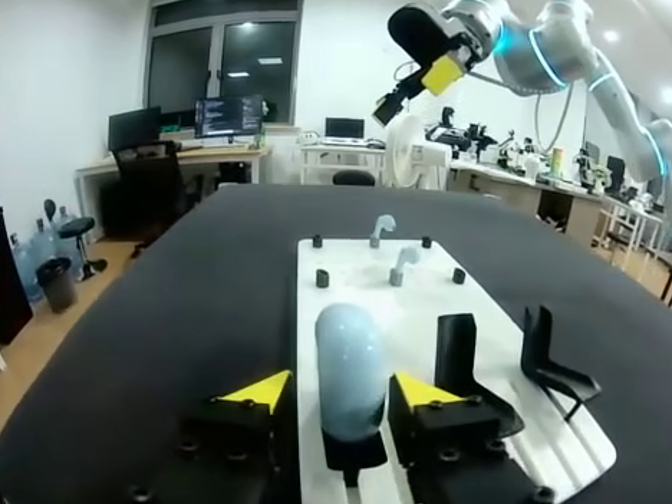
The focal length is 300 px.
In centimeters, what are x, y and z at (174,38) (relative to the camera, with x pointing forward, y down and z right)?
(206.1, -208.0, -156.5)

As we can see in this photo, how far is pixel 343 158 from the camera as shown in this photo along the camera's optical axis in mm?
2037

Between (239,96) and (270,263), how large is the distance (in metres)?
2.215

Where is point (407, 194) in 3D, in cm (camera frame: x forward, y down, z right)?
(61.4, -12.1, 14.8)

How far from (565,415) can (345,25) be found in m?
2.887

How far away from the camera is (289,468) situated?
0.100 metres

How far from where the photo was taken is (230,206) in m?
0.476

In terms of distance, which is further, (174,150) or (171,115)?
(171,115)

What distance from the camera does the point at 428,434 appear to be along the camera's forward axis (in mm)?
70

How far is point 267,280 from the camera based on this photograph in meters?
0.250

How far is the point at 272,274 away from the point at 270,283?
0.052 feet

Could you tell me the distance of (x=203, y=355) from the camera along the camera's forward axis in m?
0.161

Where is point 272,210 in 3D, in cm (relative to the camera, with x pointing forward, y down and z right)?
(46.1, -6.5, -9.9)

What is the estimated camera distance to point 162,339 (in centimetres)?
16.9

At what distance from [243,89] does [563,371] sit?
2.882 m

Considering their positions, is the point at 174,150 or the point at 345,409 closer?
the point at 345,409

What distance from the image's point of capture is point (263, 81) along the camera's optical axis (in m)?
2.346

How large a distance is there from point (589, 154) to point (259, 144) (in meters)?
2.310

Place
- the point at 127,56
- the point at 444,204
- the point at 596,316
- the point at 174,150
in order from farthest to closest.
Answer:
the point at 127,56, the point at 174,150, the point at 444,204, the point at 596,316

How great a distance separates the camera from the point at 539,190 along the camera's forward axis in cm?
135.8

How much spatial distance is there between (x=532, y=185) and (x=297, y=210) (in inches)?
54.69

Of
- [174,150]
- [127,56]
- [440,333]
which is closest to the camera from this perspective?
[440,333]

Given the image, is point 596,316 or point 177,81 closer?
point 596,316
